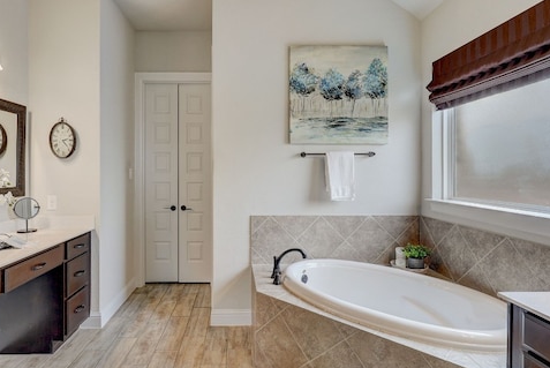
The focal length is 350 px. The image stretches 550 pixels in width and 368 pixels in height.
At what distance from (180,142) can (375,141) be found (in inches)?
81.3

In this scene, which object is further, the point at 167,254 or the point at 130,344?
the point at 167,254

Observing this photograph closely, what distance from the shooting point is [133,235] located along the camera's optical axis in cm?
364

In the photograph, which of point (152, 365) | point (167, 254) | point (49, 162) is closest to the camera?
point (152, 365)

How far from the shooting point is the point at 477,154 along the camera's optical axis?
2604 millimetres

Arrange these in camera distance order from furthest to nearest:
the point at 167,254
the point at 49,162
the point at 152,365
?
the point at 167,254 → the point at 49,162 → the point at 152,365

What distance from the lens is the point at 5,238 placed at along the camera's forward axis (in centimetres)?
210

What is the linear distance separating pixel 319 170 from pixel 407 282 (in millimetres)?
1056

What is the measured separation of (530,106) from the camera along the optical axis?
7.00ft

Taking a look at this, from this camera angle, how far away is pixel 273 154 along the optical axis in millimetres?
2942

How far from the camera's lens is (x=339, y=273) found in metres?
2.82

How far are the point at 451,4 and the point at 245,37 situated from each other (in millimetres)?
1557

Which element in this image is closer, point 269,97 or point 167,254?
point 269,97

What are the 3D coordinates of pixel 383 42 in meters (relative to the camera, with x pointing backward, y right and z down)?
(-3.02, 0.90, -1.20)

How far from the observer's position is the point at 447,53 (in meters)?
2.71

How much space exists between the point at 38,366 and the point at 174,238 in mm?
1839

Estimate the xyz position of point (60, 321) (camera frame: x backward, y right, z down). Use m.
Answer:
(-2.29, -1.47, 0.94)

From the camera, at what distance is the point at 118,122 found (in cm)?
314

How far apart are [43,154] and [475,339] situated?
3.10m

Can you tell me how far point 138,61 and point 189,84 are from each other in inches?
24.3

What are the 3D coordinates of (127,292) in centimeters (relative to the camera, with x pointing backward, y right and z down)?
(-342, -149, 109)

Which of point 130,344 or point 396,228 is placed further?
point 396,228

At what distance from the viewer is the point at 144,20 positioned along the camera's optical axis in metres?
3.42
